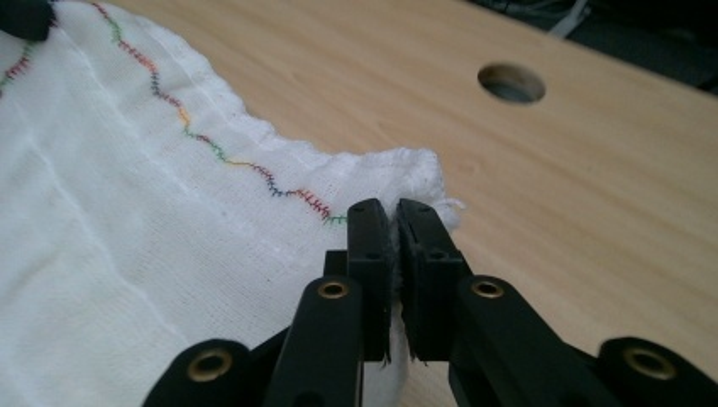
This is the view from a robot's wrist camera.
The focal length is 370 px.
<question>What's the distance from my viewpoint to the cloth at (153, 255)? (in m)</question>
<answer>0.161m</answer>
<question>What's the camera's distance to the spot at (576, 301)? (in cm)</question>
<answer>17.3cm</answer>
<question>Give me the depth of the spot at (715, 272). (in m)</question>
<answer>0.186m</answer>
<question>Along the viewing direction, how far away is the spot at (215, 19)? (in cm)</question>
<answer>30.4cm</answer>
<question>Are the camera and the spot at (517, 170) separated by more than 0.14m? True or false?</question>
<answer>True</answer>
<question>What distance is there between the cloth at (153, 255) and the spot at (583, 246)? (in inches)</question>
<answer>8.3in</answer>
